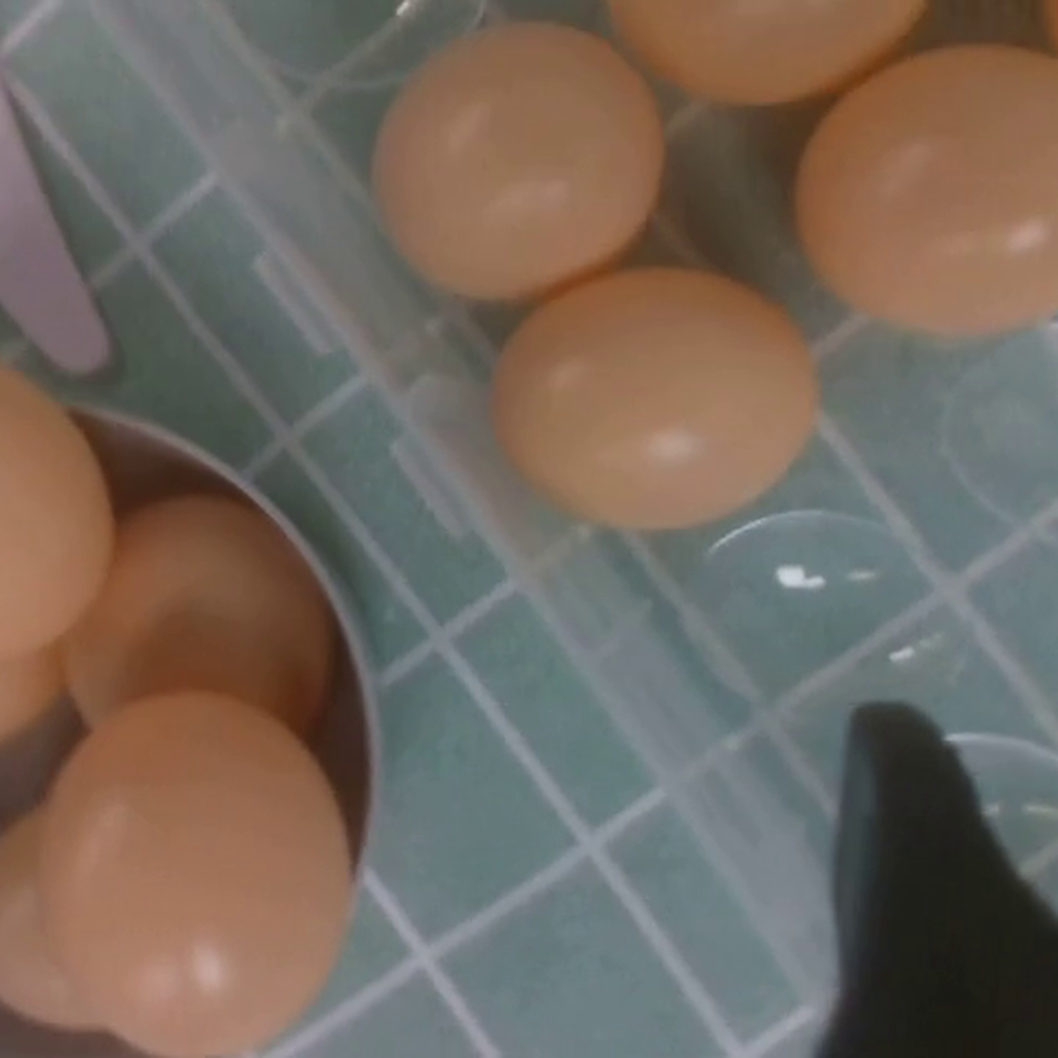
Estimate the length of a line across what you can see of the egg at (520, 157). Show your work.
Physical size ≈ 4.7 cm
Edge pixels: (385, 216), (654, 100)
Size in the image = sqrt((654 - 385)^2 + (216 - 100)^2) = 293 px
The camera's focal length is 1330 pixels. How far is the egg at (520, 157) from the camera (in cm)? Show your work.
Distance from the camera = focal length * physical size / size in the image = 1330 * 4.7 / 293 = 21.3 cm
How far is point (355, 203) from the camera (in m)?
0.26
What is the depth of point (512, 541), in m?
0.26
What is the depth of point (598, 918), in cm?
25.5
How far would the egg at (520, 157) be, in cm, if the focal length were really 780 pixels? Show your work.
Distance from the camera = focal length * physical size / size in the image = 780 * 4.7 / 293 = 12.5 cm
